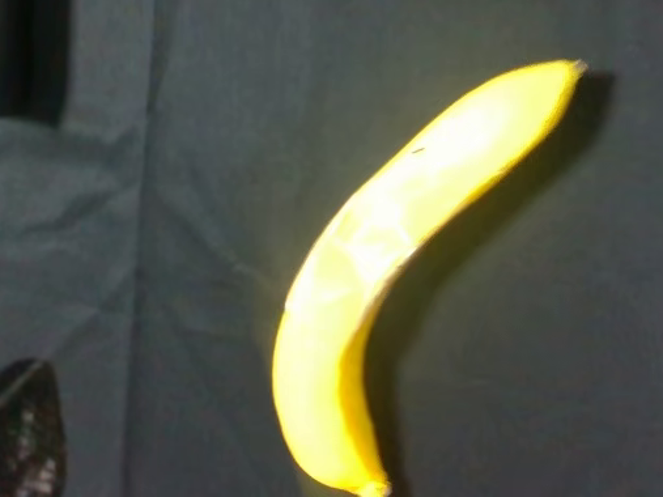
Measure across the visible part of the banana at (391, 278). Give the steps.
Physical span ≈ 17.0 cm
Endpoints: (304, 470), (480, 86)
Span in pixels = √((480 - 304)² + (470 - 86)²) = 422 px
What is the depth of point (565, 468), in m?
0.312
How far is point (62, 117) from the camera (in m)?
0.380
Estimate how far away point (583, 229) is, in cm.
30.5
